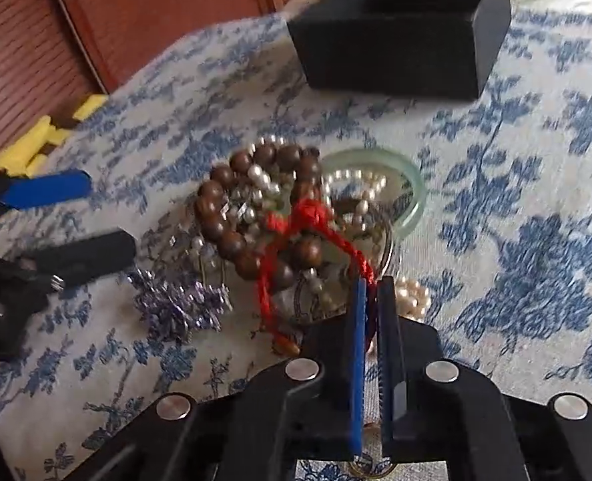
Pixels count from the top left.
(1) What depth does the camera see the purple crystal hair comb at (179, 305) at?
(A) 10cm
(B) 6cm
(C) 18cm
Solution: C
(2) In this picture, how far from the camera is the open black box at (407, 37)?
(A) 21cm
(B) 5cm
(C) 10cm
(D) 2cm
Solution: A
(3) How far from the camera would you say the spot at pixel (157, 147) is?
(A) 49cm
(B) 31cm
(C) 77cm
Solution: B
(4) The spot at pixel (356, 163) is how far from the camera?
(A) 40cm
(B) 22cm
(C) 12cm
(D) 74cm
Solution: B
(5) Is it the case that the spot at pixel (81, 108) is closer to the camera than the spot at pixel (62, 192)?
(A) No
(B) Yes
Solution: A
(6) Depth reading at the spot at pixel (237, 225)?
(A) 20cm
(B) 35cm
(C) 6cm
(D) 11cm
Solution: A
